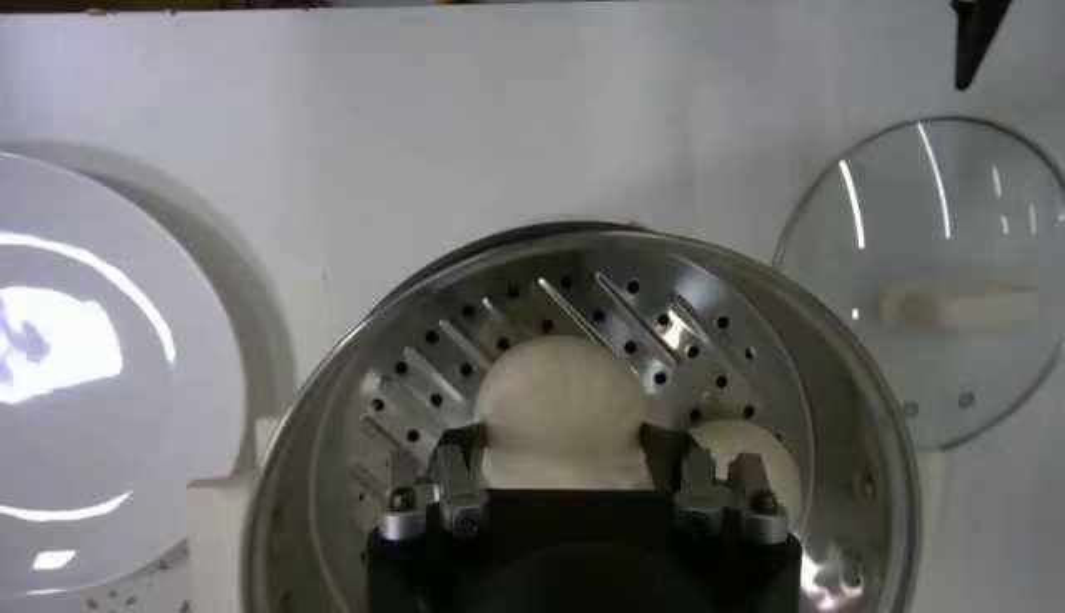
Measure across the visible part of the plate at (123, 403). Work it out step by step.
Actual size ≈ 27.9 cm
Opposite edges: (123, 199), (123, 573)
Apparent size = 573 - 199 = 374 px
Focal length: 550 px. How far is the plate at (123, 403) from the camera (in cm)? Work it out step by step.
Depth = focal length × actual size / apparent size = 550 × 27.9 / 374 = 41.0 cm
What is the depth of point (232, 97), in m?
0.378
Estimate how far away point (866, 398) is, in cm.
24.5
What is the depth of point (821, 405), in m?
0.300
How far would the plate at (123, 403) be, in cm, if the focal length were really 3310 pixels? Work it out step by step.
Depth = focal length × actual size / apparent size = 3310 × 27.9 / 374 = 246.9 cm
